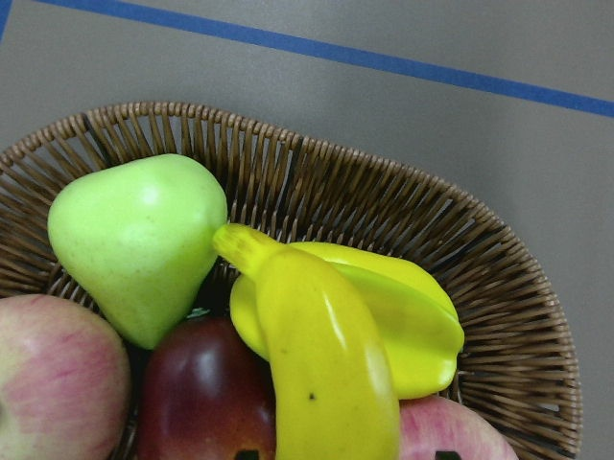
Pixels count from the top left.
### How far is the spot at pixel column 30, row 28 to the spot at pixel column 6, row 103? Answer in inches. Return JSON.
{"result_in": 1.9}

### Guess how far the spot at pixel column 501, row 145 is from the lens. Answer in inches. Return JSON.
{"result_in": 10.5}

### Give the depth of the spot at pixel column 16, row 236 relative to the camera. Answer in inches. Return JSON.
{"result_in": 8.6}

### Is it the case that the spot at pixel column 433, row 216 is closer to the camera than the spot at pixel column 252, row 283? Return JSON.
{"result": false}

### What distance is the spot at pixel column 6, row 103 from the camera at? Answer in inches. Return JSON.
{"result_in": 9.8}

